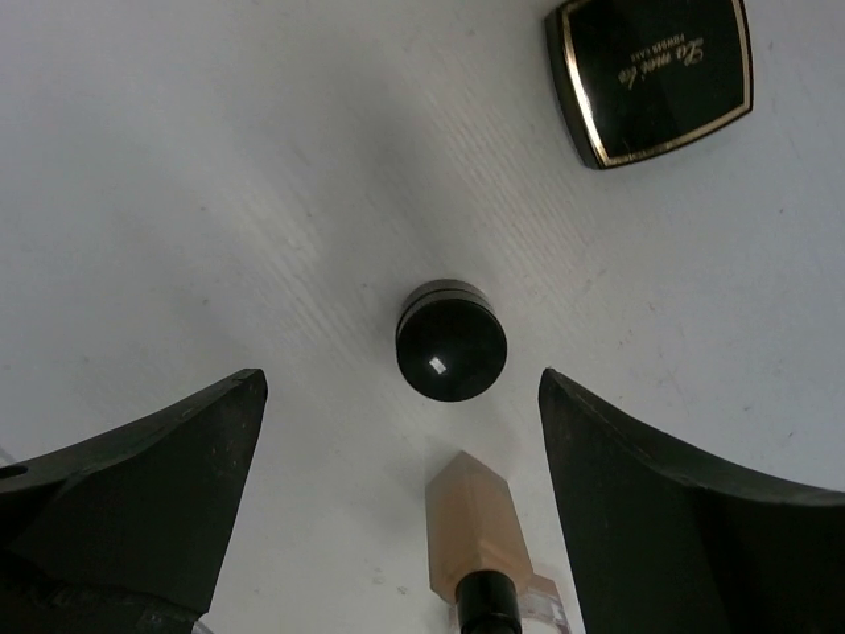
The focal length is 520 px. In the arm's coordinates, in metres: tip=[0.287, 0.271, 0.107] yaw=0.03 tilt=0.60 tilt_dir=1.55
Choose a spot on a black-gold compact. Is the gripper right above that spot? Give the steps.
Black-gold compact: at (652, 73)
Where the gripper would land: (402, 325)
Gap right in the picture ≈ 0.093 m
Gap up in the picture ≈ 0.095 m
Picture right, in the arm's axes = (cos(yaw), sin(yaw)) = (cos(0.03), sin(0.03)) = (1.000, 0.030)
Picture up, in the arm's axes = (-sin(yaw), cos(yaw)) = (-0.030, 1.000)
Move = gap right × picture right + gap up × picture up = 0.093 × (1.000, 0.030) + 0.095 × (-0.030, 1.000) = (0.090, 0.098) m
Target = tip + move = (0.287, 0.271) + (0.090, 0.098) = (0.377, 0.369) m
Distance to move = √(0.090² + 0.098²) = 0.133 m
Lined up (within 0.02 m)? 0.133 ≥ 0.02, so no
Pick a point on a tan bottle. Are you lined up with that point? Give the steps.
Tan bottle: at (479, 562)
Where the gripper would land: (402, 325)
Gap right in the picture ≈ 0.030 m
Gap up in the picture ≈ -0.085 m
Picture right, in the arm's axes = (cos(yaw), sin(yaw)) = (cos(0.03), sin(0.03)) = (1.000, 0.030)
Picture up, in the arm's axes = (-sin(yaw), cos(yaw)) = (-0.030, 1.000)
Move = gap right × picture right + gap up × picture up = 0.030 × (1.000, 0.030) + (-0.085) × (-0.030, 1.000) = (0.033, -0.084) m
Target = tip + move = (0.287, 0.271) + (0.033, -0.084) = (0.320, 0.187) m
Distance to move = √(0.033² + (-0.084)²) = 0.090 m
Lined up (within 0.02 m)? 0.090 ≥ 0.02, so no
